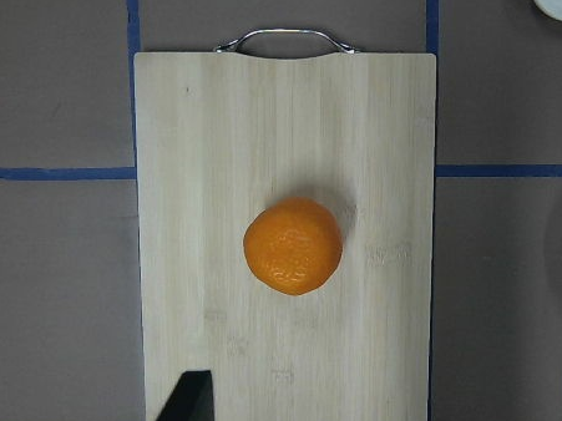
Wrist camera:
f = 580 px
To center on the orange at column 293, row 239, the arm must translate left.
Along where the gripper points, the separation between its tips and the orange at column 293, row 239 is 246 mm.
